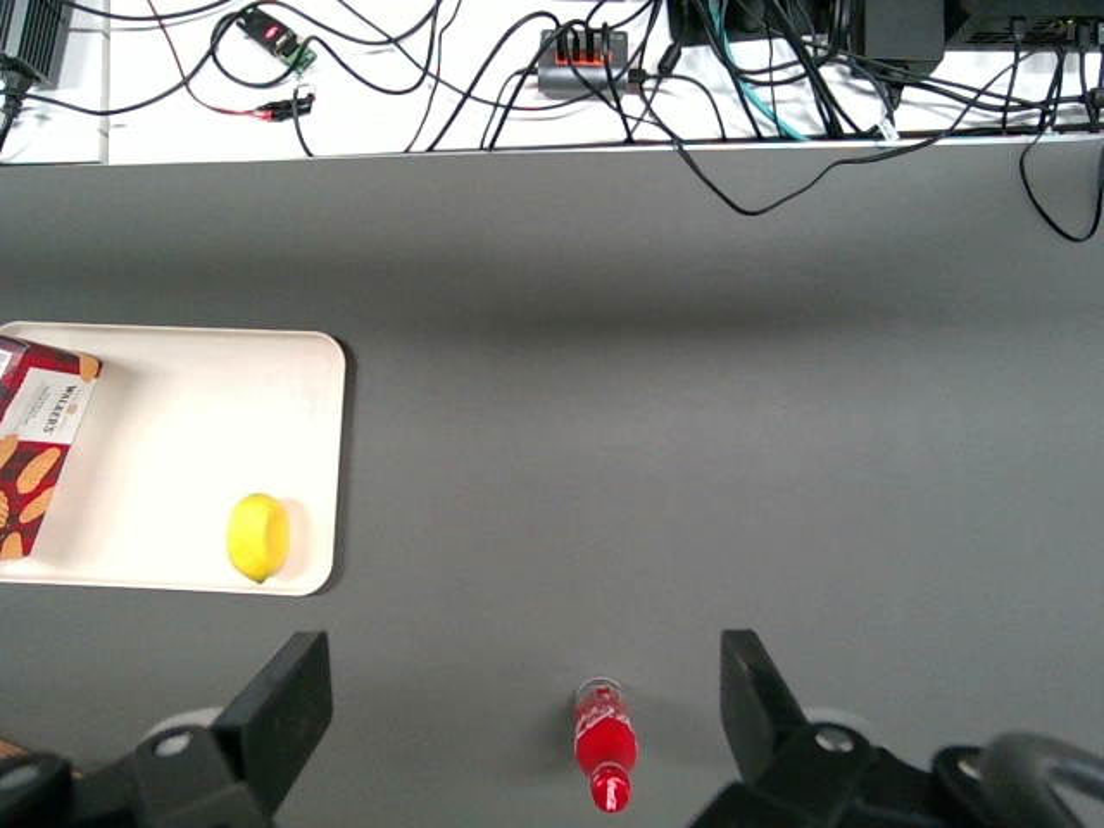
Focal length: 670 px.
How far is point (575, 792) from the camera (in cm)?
64.7
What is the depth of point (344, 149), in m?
0.71
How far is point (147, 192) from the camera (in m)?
0.70
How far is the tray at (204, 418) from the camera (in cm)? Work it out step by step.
True span ~ 26.3 cm
Edge pixels: (164, 586), (173, 328)
Apparent span = sqrt((173 - 164)**2 + (586 - 328)**2) = 258 px
Distance from the camera = focal length * true span / apparent span = 670 * 26.3 / 258 = 68.3 cm
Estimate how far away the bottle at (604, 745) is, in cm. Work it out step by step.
True span ~ 4.9 cm
Edge pixels: (575, 745), (637, 745)
Apparent span = 637 - 575 = 62 px
Distance from the camera = focal length * true span / apparent span = 670 * 4.9 / 62 = 53.0 cm
